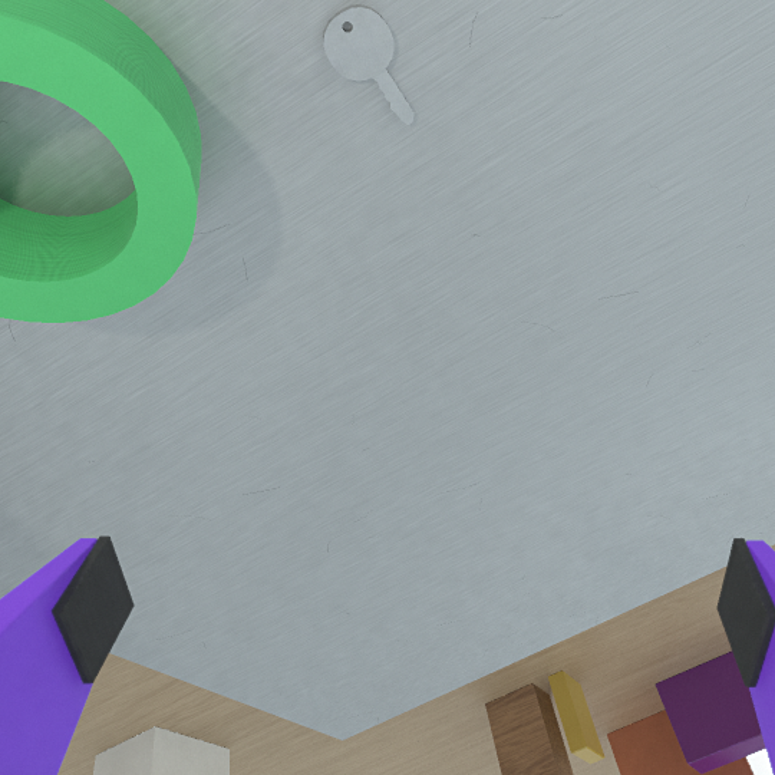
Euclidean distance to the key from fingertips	9.1 inches
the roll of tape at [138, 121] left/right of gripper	left
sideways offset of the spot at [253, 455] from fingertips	left 4.9 inches
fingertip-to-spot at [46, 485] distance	14.5 inches
